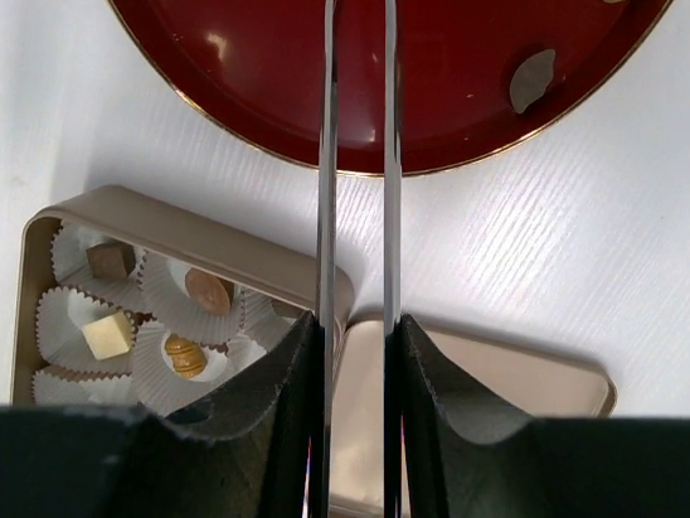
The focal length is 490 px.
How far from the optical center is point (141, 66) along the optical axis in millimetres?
285

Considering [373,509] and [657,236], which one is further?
[373,509]

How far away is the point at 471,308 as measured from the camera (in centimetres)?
31.2

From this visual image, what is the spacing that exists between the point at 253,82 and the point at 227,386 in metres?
0.22

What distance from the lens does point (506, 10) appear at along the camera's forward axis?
0.804 ft

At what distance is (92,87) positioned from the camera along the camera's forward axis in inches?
11.55

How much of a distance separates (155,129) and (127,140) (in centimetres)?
2.0

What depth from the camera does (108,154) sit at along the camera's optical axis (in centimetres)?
30.8

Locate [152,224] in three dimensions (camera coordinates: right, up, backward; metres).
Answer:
(-0.109, 0.019, -0.284)

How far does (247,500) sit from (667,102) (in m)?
0.29

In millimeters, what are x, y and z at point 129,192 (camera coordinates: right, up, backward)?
(-133, 41, -310)

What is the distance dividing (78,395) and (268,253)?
19.8 cm

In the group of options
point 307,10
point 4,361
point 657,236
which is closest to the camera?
point 307,10

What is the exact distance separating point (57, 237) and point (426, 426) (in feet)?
0.95

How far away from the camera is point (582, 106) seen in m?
0.26

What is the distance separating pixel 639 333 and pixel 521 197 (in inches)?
4.73

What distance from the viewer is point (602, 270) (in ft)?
0.96

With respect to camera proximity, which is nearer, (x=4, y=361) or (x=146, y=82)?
(x=146, y=82)

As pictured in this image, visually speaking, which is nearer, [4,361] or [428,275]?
[428,275]

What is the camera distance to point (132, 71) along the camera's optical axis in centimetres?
28.7

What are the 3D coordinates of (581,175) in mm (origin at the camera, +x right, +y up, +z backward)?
(134, 47, -273)

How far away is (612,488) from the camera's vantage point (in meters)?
0.03

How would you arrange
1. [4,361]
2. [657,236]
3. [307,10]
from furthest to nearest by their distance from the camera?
[4,361]
[657,236]
[307,10]
